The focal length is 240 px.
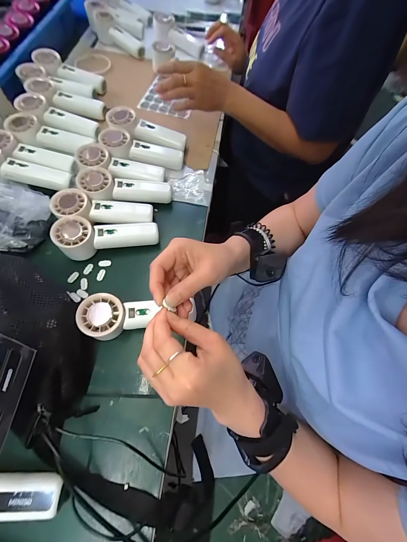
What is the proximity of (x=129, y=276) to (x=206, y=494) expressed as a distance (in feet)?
1.096

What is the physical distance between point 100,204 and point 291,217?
31.9 cm

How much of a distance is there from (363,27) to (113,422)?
66.5 cm

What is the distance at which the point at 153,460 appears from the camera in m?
0.293

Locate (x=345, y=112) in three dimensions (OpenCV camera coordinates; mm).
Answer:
(279, -313, 464)

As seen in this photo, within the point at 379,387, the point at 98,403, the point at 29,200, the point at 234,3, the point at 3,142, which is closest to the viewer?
the point at 379,387

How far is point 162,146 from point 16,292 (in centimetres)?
35.9

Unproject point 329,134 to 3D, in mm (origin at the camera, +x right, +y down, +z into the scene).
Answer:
(267, -288, 498)

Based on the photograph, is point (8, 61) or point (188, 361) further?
point (8, 61)

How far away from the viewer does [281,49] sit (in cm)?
46.1

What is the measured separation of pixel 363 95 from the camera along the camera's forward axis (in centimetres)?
44.5

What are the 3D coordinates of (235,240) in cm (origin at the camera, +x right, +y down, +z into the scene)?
(4.2, -4.1, 31.3)

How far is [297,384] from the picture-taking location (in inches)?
10.50

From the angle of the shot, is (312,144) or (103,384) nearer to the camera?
(103,384)

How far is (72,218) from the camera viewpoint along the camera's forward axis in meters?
0.370

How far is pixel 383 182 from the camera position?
199 mm

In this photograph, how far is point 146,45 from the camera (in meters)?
0.677

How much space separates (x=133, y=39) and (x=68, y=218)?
2.038ft

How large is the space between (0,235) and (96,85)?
1.362 ft

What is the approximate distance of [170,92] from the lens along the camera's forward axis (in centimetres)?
47.2

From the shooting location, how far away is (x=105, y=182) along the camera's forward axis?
0.407 metres

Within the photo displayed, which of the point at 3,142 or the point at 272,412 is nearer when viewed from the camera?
the point at 272,412

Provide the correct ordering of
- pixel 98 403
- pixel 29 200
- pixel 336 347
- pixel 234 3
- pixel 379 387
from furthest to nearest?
1. pixel 234 3
2. pixel 29 200
3. pixel 98 403
4. pixel 336 347
5. pixel 379 387
